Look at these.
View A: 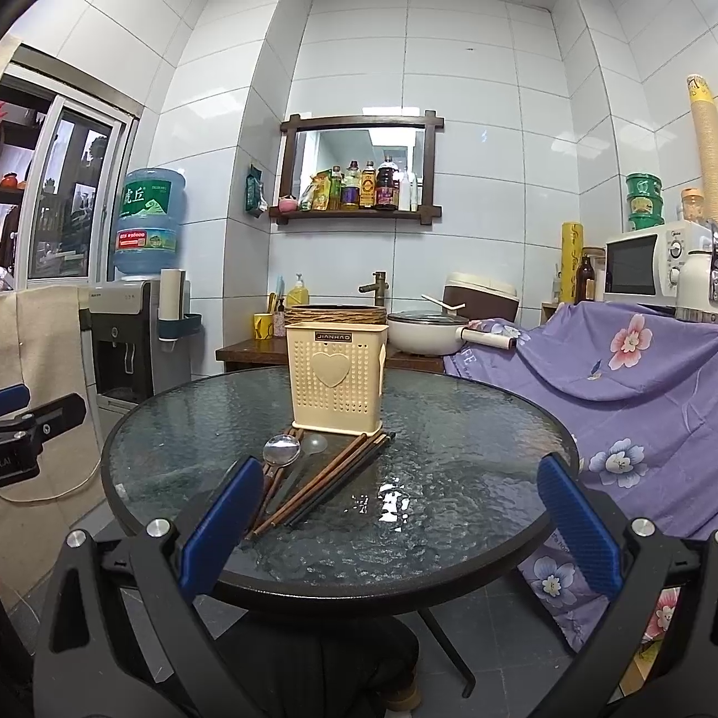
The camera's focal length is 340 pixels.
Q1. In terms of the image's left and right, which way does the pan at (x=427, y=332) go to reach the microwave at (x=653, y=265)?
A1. Right.

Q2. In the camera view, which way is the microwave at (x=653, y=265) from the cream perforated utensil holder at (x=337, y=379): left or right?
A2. Right.

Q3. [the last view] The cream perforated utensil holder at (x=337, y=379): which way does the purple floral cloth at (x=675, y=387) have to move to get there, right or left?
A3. Left.

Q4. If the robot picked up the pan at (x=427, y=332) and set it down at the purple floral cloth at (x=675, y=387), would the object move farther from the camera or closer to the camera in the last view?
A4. Closer.

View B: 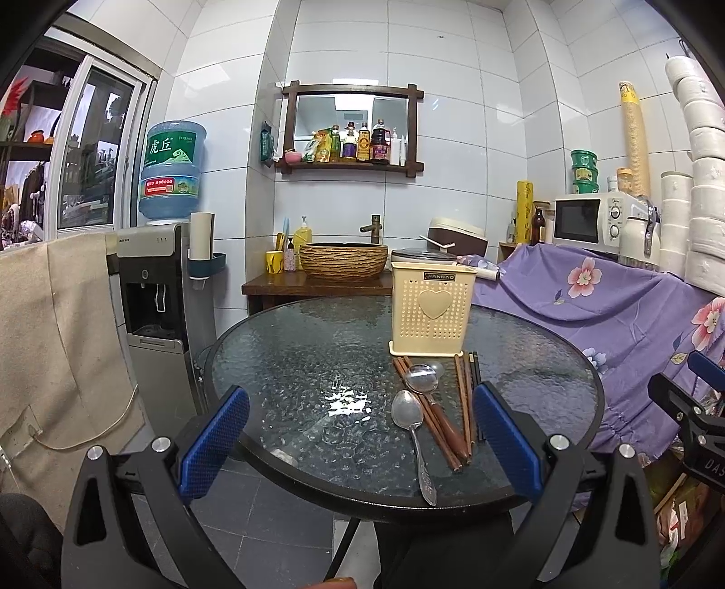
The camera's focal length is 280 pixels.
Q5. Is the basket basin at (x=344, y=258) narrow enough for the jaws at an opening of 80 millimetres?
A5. No.

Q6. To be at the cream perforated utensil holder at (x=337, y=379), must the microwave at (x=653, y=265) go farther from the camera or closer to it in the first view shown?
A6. Closer.

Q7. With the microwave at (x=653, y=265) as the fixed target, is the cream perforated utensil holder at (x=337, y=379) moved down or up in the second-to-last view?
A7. Up.

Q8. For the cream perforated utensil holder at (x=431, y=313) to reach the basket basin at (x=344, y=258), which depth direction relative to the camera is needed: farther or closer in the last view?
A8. Farther.

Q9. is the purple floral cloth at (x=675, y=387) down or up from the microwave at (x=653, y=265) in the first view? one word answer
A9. Down.

